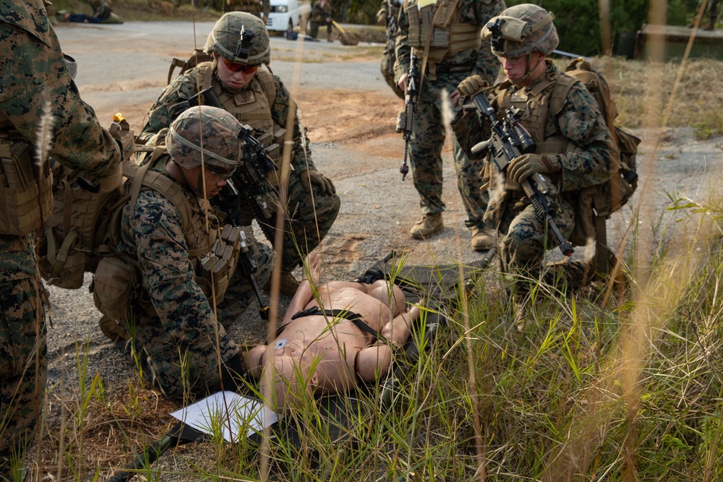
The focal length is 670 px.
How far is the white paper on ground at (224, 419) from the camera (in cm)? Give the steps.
Edge pixels: (170, 414), (277, 419)
Actual size ≈ 39.5 cm
Size in the image = √((277 − 170)² + (419 − 414)²) = 107 px
Distance from the camera = focal length × actual size ÷ size in the image = 670 × 39.5 ÷ 107 = 247.3 cm
